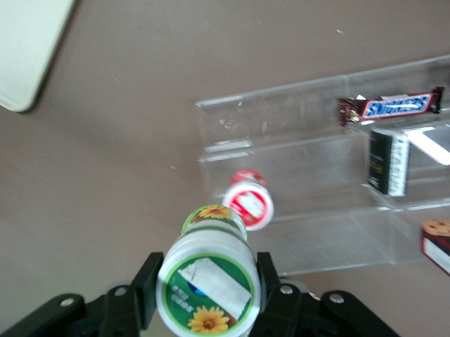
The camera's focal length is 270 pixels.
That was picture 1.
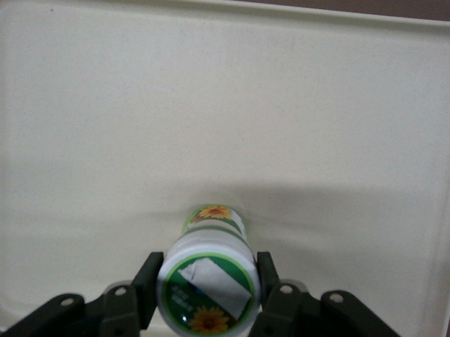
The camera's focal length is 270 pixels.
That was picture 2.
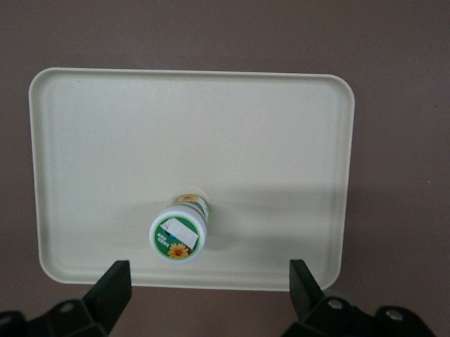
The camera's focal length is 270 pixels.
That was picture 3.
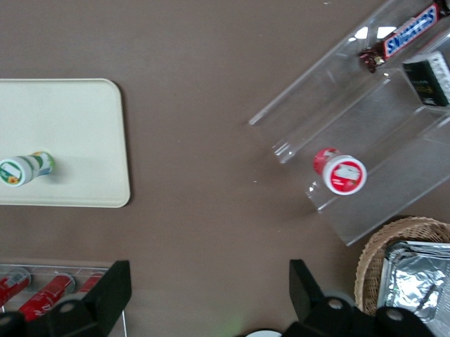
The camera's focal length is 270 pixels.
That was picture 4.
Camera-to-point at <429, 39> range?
About 0.456 meters.

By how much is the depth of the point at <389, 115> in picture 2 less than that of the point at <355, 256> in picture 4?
0.380 meters.

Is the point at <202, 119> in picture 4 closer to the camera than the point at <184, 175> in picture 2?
No.

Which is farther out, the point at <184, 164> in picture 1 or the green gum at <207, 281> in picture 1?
The point at <184, 164> in picture 1.

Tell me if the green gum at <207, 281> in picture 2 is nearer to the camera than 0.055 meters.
No.

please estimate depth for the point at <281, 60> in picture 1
About 0.428 meters.

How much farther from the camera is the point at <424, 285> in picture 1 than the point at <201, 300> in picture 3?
0.139 meters.

